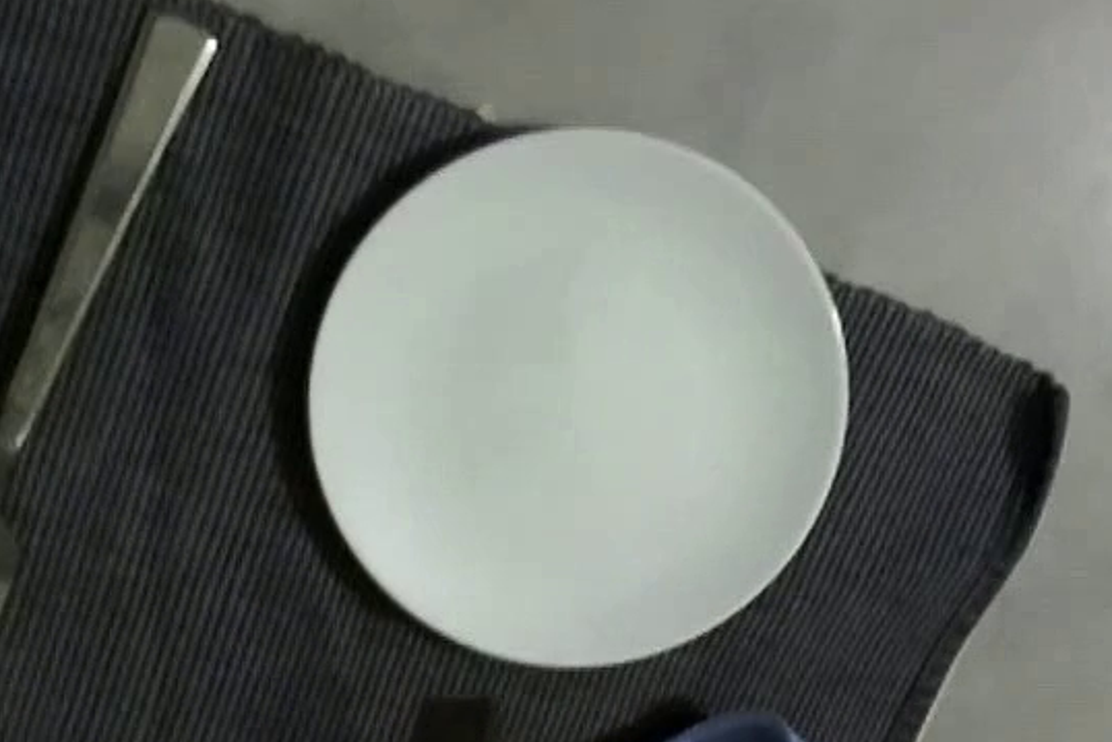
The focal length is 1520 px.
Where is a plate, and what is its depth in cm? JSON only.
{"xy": [581, 389], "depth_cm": 39.6}
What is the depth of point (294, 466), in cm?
39.3
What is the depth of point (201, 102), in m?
0.363
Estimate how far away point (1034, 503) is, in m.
0.429
